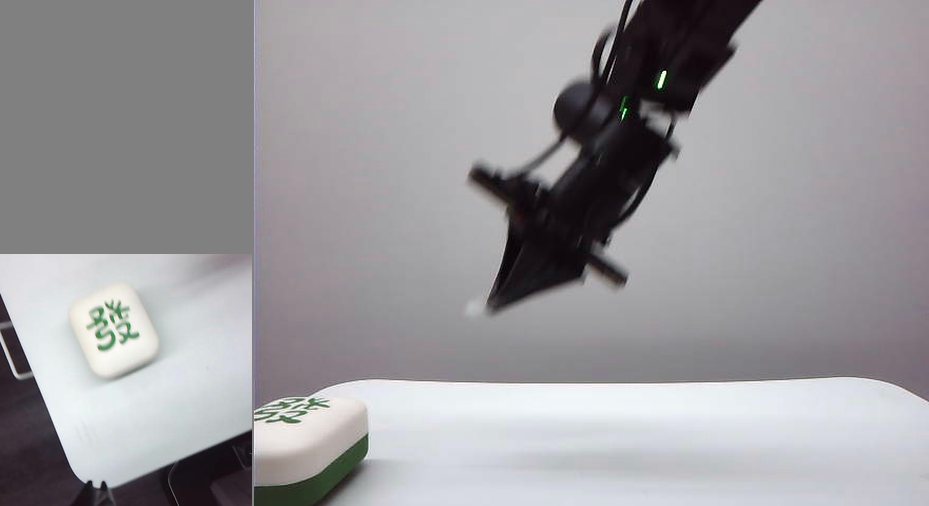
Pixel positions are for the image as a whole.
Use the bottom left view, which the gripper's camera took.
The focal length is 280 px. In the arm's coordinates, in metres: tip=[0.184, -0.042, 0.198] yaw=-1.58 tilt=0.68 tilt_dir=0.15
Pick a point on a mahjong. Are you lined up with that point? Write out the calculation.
Mahjong: at (114, 328)
Spot straight below the gripper: (138, 444)
Error right in the picture ≈ -0.024 m
Error up in the picture ≈ 0.129 m
Picture right, in the arm's axes = (cos(yaw), sin(yaw)) = (cos(-1.58), sin(-1.58)) = (-0.009, -1.000)
Picture up, in the arm's axes = (-sin(yaw), cos(yaw)) = (1.000, -0.009)
Move = error right × picture right + error up × picture up = -0.024 × (-0.009, -1.000) + 0.129 × (1.000, -0.009) = (0.129, 0.023) m
New position = tip + move = (0.184, -0.042) + (0.129, 0.023) = (0.313, -0.019) m
Distance to move = √(0.129² + 0.023²) = 0.131 m
Lined up (within 0.02 m)? 0.131 ≥ 0.02, so no
